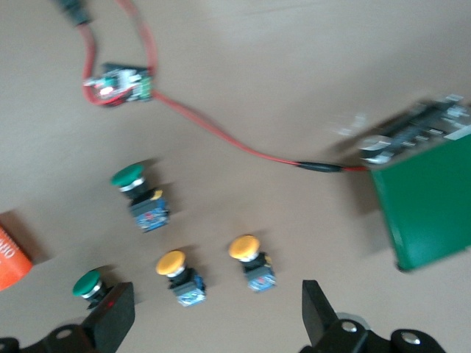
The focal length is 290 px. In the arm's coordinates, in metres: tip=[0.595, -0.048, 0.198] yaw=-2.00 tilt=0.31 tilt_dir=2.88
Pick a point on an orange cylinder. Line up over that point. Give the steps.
Orange cylinder: at (15, 265)
Where the gripper would land: (220, 166)
Error right in the image ≈ -0.259 m
Error up in the image ≈ -0.107 m
Image right, in the arm's axes = (cos(yaw), sin(yaw)) = (cos(-2.00), sin(-2.00)) = (-0.416, -0.909)
Image up, in the arm's axes = (-sin(yaw), cos(yaw)) = (0.909, -0.416)
Move = error right * image right + error up * image up = -0.259 * (-0.416, -0.909) + (-0.107) * (0.909, -0.416) = (0.010, 0.280) m
Goal = tip + move = (0.595, -0.048) + (0.010, 0.280) = (0.605, 0.232) m
Distance to move = sqrt(0.010^2 + 0.280^2) = 0.280 m
Lined up already (within 0.02 m)? 0.280 >= 0.02, so no
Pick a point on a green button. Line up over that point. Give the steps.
Green button: at (84, 286)
Where the gripper would land: (220, 166)
Error right in the image ≈ -0.186 m
Error up in the image ≈ -0.150 m
Image right, in the arm's axes = (cos(yaw), sin(yaw)) = (cos(-2.00), sin(-2.00)) = (-0.416, -0.909)
Image up, in the arm's axes = (-sin(yaw), cos(yaw)) = (0.909, -0.416)
Move = error right * image right + error up * image up = -0.186 * (-0.416, -0.909) + (-0.150) * (0.909, -0.416) = (-0.059, 0.231) m
Goal = tip + move = (0.595, -0.048) + (-0.059, 0.231) = (0.536, 0.183) m
Distance to move = sqrt((-0.059)^2 + 0.231^2) = 0.238 m
Lined up already (within 0.02 m)? 0.238 >= 0.02, so no
